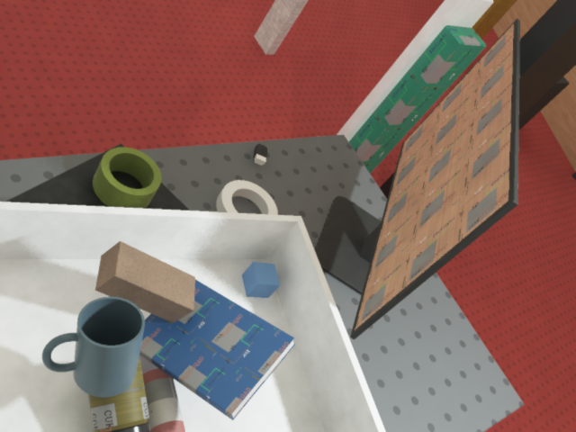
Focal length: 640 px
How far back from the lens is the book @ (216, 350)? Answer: 0.863 m.
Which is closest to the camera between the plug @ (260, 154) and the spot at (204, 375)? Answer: The spot at (204, 375).
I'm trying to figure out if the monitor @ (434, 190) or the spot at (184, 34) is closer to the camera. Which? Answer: The monitor @ (434, 190).
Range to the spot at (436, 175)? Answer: 1.113 m.
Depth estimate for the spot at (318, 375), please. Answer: 1.017 m.
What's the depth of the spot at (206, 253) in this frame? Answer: 1.070 m.
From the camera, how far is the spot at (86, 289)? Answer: 0.940 m.
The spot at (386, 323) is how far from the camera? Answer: 1.216 m.
